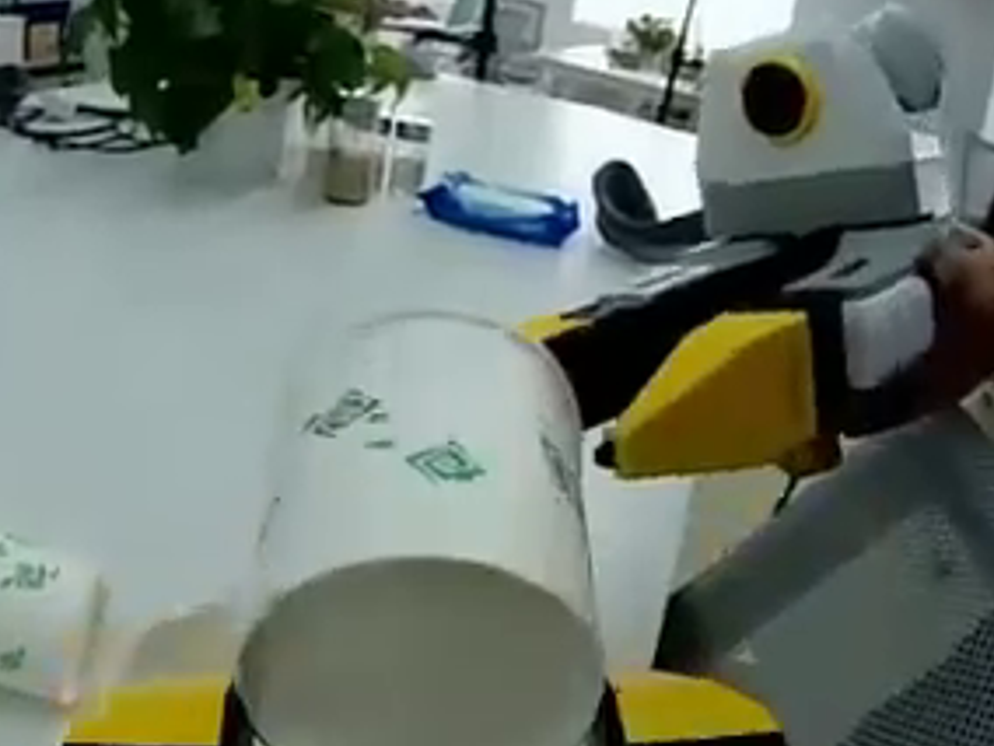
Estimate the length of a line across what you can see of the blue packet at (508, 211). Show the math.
Physical span: about 17.0 cm
Edge pixels: (425, 192), (575, 227)
Span in the image = sqrt((575 - 425)^2 + (227 - 192)^2) = 154 px
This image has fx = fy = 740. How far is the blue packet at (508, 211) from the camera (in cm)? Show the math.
Depth = focal length * physical span / span in the image = 740 * 17.0 / 154 = 81.7 cm
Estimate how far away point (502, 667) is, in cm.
8.6
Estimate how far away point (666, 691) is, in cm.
9.2
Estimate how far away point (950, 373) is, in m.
0.21
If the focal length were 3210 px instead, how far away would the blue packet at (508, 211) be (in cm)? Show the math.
Depth = focal length * physical span / span in the image = 3210 * 17.0 / 154 = 354.4 cm
